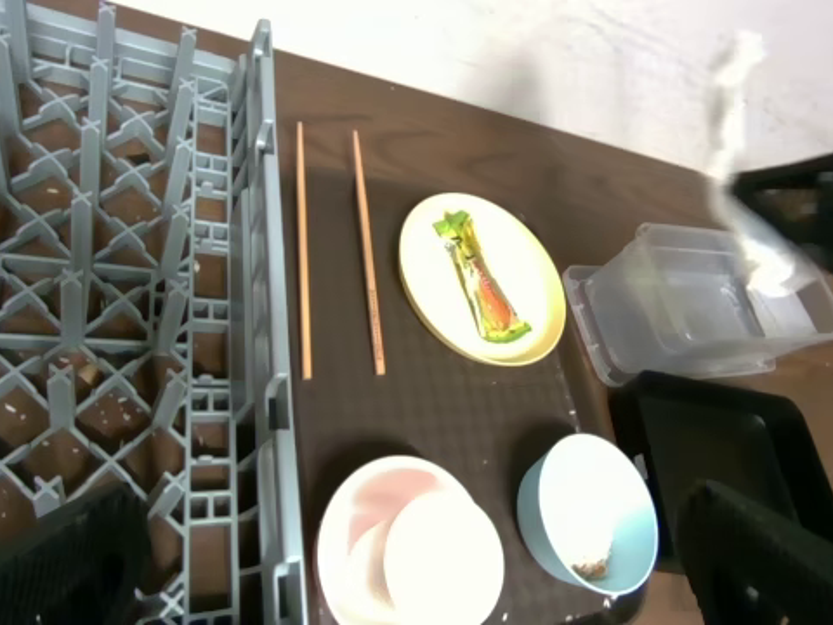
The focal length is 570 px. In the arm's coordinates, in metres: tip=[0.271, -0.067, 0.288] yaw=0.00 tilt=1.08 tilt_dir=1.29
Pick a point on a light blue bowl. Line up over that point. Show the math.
Light blue bowl: at (583, 478)
Where the gripper would land: (171, 609)
Offset right in the picture ≈ 0.312 m
Offset up in the picture ≈ 0.112 m
Picture right, in the arm's axes = (cos(yaw), sin(yaw)) = (cos(0.00), sin(0.00)) = (1.000, 0.000)
Picture up, in the arm's axes = (-sin(yaw), cos(yaw)) = (0.000, 1.000)
Move = offset right * picture right + offset up * picture up = 0.312 * (1.000, 0.000) + 0.112 * (0.000, 1.000) = (0.312, 0.112) m
Goal = tip + move = (0.271, -0.067) + (0.312, 0.112) = (0.583, 0.045) m
Length of the move = sqrt(0.312^2 + 0.112^2) = 0.331 m
Already lined up (within 0.02 m)? 0.331 >= 0.02, so no
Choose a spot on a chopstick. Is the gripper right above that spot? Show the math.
Chopstick: at (360, 183)
Where the gripper would land: (171, 609)
Offset right in the picture ≈ 0.089 m
Offset up in the picture ≈ 0.348 m
Picture right, in the arm's axes = (cos(yaw), sin(yaw)) = (cos(0.00), sin(0.00)) = (1.000, 0.000)
Picture up, in the arm's axes = (-sin(yaw), cos(yaw)) = (0.000, 1.000)
Move = offset right * picture right + offset up * picture up = 0.089 * (1.000, 0.000) + 0.348 * (0.000, 1.000) = (0.089, 0.348) m
Goal = tip + move = (0.271, -0.067) + (0.089, 0.348) = (0.360, 0.281) m
Length of the move = sqrt(0.089^2 + 0.348^2) = 0.359 m
Lined up (within 0.02 m)? 0.359 >= 0.02, so no
